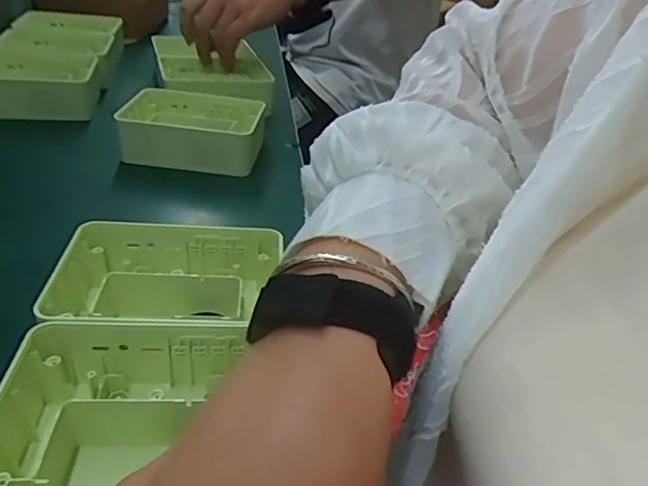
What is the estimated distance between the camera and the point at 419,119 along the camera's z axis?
28.2 cm

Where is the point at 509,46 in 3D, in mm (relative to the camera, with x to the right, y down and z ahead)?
(96, -102, 284)

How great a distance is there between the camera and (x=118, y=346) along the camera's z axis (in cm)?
31.3

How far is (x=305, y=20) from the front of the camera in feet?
2.70

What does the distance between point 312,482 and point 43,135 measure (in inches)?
22.13

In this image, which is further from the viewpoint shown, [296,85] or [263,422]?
[296,85]

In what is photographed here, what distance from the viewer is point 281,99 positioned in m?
1.08

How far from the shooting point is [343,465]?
0.18 m

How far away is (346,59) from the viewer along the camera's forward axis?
1156 mm

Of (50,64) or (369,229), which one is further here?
(50,64)

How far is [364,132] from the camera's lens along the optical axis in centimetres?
26.7

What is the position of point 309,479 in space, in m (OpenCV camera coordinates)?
(-0.004, 0.075, 0.174)

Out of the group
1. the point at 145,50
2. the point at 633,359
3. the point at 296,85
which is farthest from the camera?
the point at 296,85

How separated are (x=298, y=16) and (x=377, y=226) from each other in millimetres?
657

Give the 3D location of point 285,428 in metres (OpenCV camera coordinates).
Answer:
(-0.013, 0.061, 0.182)

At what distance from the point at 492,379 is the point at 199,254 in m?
0.26

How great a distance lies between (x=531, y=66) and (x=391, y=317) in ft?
0.48

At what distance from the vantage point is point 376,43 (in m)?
1.14

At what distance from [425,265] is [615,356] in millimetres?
88

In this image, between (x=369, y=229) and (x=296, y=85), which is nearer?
(x=369, y=229)

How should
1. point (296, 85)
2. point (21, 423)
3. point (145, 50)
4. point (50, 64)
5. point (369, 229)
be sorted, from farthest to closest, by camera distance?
point (296, 85) > point (145, 50) > point (50, 64) > point (21, 423) > point (369, 229)

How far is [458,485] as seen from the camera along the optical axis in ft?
0.71
